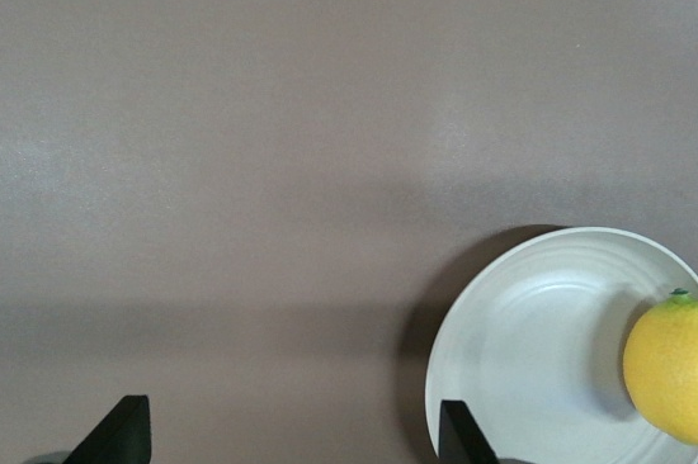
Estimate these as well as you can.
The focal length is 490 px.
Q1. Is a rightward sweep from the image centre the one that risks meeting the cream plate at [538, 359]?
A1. yes

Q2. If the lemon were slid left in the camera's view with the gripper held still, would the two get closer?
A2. yes

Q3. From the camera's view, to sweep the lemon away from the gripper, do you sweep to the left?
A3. no

